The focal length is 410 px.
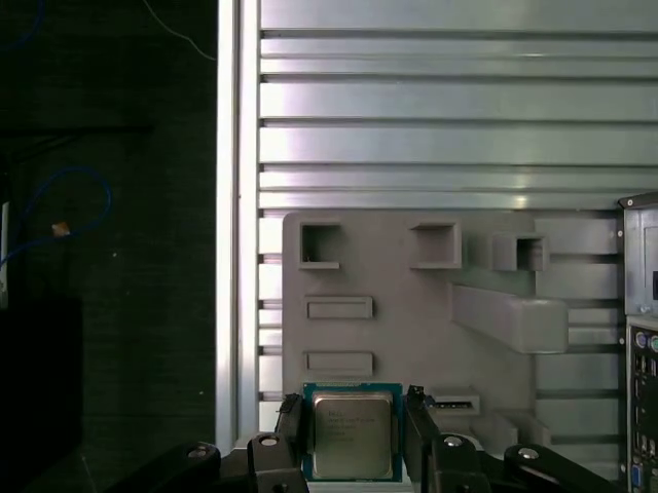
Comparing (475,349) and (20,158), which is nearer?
(475,349)

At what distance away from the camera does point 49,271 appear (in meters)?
1.211

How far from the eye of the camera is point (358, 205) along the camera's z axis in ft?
1.179

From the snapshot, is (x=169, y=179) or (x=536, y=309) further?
(x=169, y=179)

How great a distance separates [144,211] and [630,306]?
1.201 m

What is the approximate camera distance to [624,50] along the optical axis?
361 mm

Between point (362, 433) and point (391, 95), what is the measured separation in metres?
0.300

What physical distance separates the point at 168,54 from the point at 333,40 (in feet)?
3.509

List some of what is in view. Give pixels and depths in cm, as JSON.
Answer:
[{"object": "cpu", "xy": [351, 432], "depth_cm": 14.7}, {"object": "tray", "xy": [411, 298], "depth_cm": 35.0}]

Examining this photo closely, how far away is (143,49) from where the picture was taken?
122.4 centimetres

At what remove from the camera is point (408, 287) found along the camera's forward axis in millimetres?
350

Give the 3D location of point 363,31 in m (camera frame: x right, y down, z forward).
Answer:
(0.032, -0.198, 0.362)

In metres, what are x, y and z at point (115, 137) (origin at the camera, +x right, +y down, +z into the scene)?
(-0.641, -0.348, 1.222)

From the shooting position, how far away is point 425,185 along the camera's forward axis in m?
0.360

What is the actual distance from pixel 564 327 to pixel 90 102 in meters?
1.410

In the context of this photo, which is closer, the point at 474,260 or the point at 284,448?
the point at 284,448

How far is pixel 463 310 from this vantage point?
0.320 m

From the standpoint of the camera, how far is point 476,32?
362 millimetres
